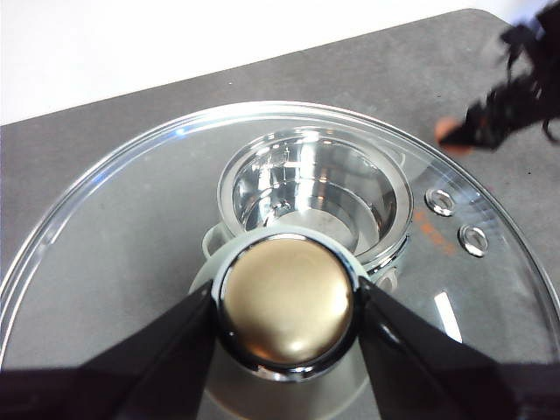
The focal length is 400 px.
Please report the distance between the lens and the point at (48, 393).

Roughly 5.3 centimeters from the viewpoint.

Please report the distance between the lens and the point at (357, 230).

Roughly 56.5 centimeters from the viewpoint.

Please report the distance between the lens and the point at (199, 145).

Roughly 71.4 centimeters from the viewpoint.

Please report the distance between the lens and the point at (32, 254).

Roughly 17.6 centimeters from the viewpoint.

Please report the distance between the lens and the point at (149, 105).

Roughly 78.9 centimeters from the viewpoint.

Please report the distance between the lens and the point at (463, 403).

Roughly 6.6 centimeters from the viewpoint.

